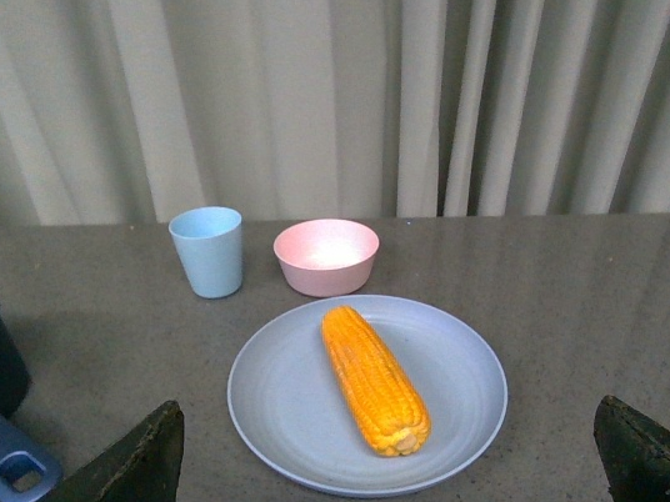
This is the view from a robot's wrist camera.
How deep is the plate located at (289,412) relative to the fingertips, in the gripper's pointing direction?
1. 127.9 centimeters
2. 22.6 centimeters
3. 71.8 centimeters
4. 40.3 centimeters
2
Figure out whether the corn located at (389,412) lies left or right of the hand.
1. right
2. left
1
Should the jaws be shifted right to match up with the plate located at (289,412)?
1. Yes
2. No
2
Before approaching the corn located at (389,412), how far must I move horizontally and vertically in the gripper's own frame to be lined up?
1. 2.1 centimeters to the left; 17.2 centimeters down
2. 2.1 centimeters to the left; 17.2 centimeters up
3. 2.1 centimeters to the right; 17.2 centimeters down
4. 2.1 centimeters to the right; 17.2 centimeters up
3
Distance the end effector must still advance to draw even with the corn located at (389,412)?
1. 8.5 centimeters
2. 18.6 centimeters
2
